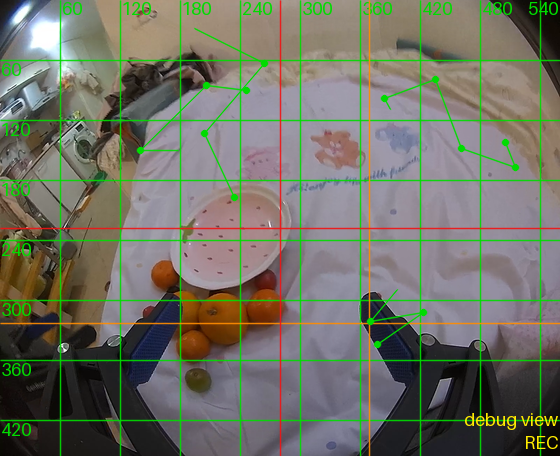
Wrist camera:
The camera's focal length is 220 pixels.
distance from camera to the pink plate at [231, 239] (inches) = 14
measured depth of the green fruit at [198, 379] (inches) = 7
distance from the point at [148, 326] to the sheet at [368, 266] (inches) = 10
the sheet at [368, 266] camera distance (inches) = 10
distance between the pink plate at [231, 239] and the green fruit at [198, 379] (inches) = 9
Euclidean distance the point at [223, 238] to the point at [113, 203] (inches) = 69
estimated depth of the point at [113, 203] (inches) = 59
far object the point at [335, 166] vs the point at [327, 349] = point at [335, 166]
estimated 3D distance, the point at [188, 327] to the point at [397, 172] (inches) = 16
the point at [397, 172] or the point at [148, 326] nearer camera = point at [148, 326]
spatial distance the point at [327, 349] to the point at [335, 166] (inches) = 12
